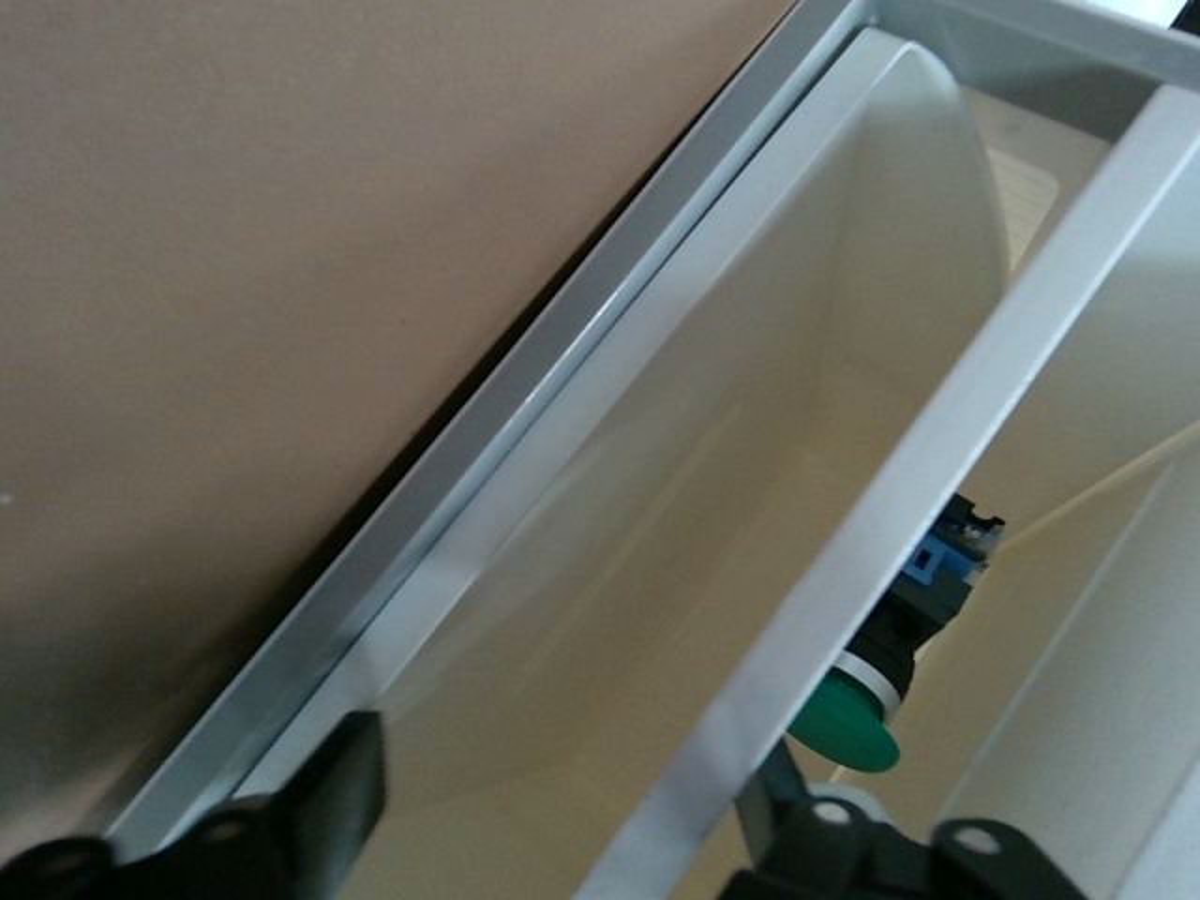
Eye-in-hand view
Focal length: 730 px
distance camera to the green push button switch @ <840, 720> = 18.2 cm
